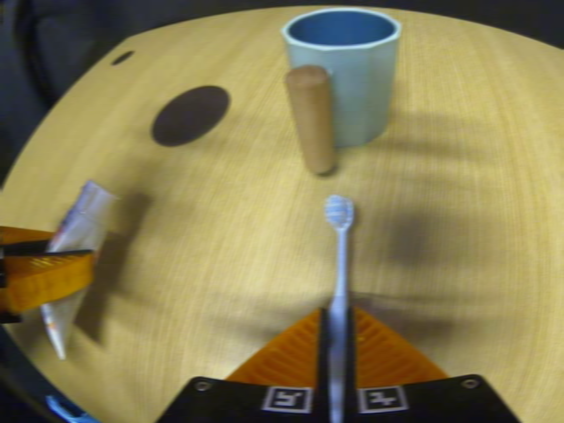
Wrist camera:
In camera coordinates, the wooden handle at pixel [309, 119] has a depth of 6.0 inches.
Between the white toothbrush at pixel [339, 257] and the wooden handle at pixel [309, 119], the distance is 3.8 inches.
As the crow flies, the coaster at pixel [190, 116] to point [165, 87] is 4.2 inches.
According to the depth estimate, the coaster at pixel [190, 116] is 10.8 inches from the camera.
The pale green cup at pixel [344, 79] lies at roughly 5.8 inches from the camera.
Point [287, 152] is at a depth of 8.7 inches.
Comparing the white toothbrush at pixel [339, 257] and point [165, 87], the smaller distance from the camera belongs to the white toothbrush at pixel [339, 257].
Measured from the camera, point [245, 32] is 14.0 inches away.
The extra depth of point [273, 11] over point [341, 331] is 10.1 inches.
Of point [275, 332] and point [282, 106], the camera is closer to point [275, 332].
